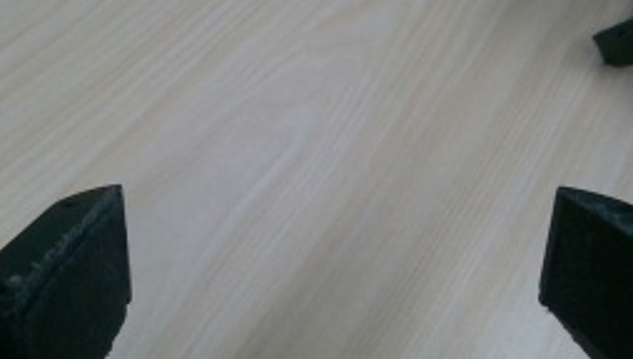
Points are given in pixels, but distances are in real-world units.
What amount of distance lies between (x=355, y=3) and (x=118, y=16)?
0.118 metres

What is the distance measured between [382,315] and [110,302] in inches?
5.23

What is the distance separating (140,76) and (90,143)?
4.0 cm

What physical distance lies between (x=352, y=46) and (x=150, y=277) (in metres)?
0.144

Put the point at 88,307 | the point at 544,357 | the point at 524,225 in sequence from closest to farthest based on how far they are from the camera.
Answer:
the point at 88,307, the point at 544,357, the point at 524,225

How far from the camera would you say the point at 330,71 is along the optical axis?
0.254 meters

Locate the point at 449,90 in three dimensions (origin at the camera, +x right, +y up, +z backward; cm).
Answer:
(6.2, 4.1, -25.6)

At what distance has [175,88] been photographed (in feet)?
0.788

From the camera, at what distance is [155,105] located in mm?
235

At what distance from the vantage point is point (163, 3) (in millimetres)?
264

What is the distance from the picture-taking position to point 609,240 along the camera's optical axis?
0.084 metres

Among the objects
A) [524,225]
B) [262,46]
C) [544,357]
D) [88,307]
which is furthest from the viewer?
[262,46]

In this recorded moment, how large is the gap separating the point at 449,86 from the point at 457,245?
0.081m

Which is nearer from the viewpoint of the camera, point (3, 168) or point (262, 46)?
point (3, 168)

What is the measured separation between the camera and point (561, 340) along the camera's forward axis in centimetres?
20.4

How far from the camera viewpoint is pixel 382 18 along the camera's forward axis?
0.275 metres

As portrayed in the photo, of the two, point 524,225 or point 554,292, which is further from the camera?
point 524,225

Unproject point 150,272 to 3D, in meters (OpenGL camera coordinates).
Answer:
(-0.062, -0.035, -0.199)

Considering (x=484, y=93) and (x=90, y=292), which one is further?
(x=484, y=93)

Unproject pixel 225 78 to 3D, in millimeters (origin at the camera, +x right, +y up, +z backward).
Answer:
(-42, 46, -245)

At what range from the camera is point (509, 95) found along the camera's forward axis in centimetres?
25.8

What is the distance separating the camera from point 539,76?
0.266 m

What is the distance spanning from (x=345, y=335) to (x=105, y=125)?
13.2 centimetres
